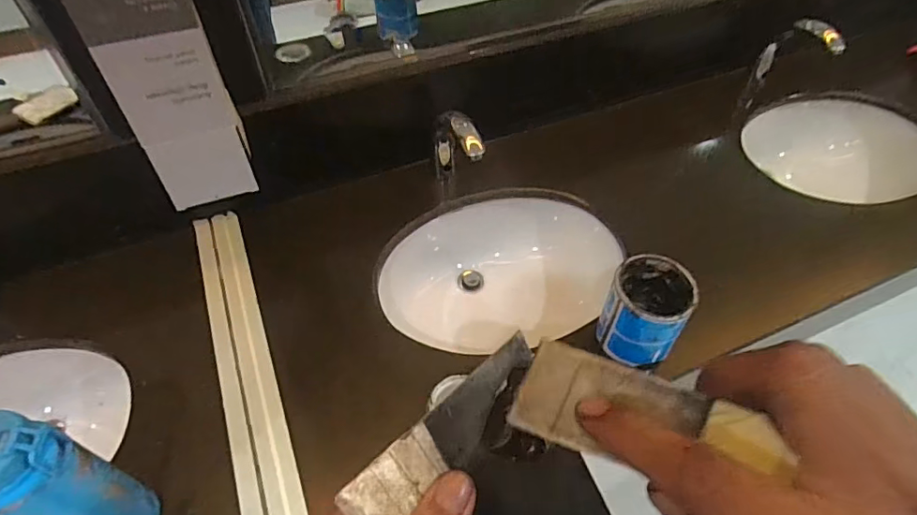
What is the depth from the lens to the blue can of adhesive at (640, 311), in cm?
73.0
